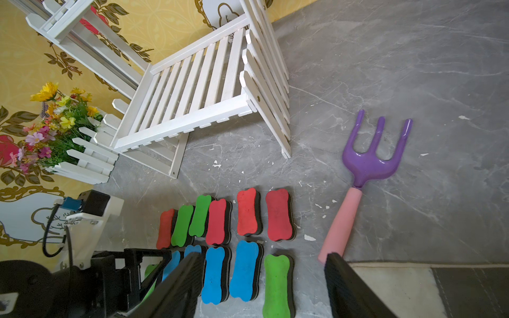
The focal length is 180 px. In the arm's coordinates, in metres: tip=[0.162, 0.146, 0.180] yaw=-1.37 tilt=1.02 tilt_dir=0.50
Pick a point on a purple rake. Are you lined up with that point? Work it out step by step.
Purple rake: at (368, 168)
Where the gripper would land if lowered vertically: (316, 263)
Offset right in the picture ≈ 0.086 m
Offset up in the picture ≈ 0.110 m
Picture right, in the arm's axes = (cos(yaw), sin(yaw)) = (cos(-1.37), sin(-1.37)) = (0.199, -0.980)
Picture up, in the arm's axes = (-sin(yaw), cos(yaw)) = (0.980, 0.199)
Move = offset right × picture right + offset up × picture up = 0.086 × (0.199, -0.980) + 0.110 × (0.980, 0.199) = (0.125, -0.062) m
Goal = tip + move = (0.162, 0.146) + (0.125, -0.062) = (0.287, 0.084) m
Distance to move = √(0.125² + (-0.062)²) = 0.140 m
Lined up (within 0.02 m)? 0.140 ≥ 0.02, so no
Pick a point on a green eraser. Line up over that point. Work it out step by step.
Green eraser: at (198, 223)
Where the gripper would land if lowered vertically: (316, 263)
Offset right in the picture ≈ -0.192 m
Offset up in the picture ≈ 0.054 m
Picture right, in the arm's axes = (cos(yaw), sin(yaw)) = (cos(-1.37), sin(-1.37)) = (0.199, -0.980)
Picture up, in the arm's axes = (-sin(yaw), cos(yaw)) = (0.980, 0.199)
Move = offset right × picture right + offset up × picture up = -0.192 × (0.199, -0.980) + 0.054 × (0.980, 0.199) = (0.015, 0.199) m
Goal = tip + move = (0.162, 0.146) + (0.015, 0.199) = (0.177, 0.345) m
Distance to move = √(0.015² + 0.199²) = 0.200 m
Already lined up (within 0.02 m)? 0.200 ≥ 0.02, so no
